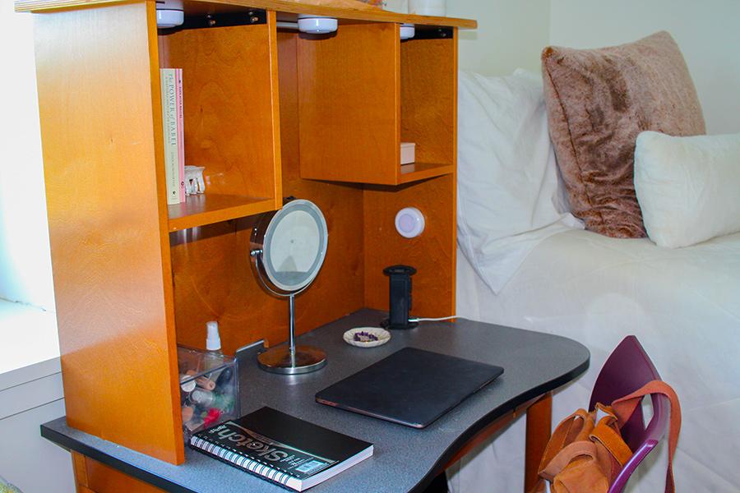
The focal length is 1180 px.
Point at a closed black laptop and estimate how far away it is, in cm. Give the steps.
Position in the image: (409, 387)
Opposite edges: (316, 400), (501, 372)
Size in the image = sqrt((501 - 316)^2 + (400 - 372)^2) = 187 px
True size ≈ 35.0 cm
Distance = focal length * true size / size in the image = 1180 * 35.0 / 187 = 220.9 cm
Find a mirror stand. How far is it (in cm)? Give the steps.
Position in the image: (290, 274)
Opposite edges: (289, 373), (292, 199)
Size in the image = sqrt((292 - 289)^2 + (373 - 199)^2) = 174 px
True size ≈ 34.0 cm
Distance = focal length * true size / size in the image = 1180 * 34.0 / 174 = 230.6 cm
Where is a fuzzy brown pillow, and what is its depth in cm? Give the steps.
Position in the image: (614, 122)
Opposite edges: (588, 228), (635, 41)
Size in the image = sqrt((635 - 588)^2 + (228 - 41)^2) = 193 px
True size ≈ 43.9 cm
Distance = focal length * true size / size in the image = 1180 * 43.9 / 193 = 268.4 cm
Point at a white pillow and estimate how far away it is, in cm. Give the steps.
Position in the image: (505, 174)
Opposite edges: (501, 77), (503, 286)
Size in the image = sqrt((503 - 501)^2 + (286 - 77)^2) = 209 px
True size ≈ 47.5 cm
Distance = focal length * true size / size in the image = 1180 * 47.5 / 209 = 268.2 cm
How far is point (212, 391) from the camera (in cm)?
207.3
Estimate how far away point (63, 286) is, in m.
2.032
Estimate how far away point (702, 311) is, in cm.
236.2
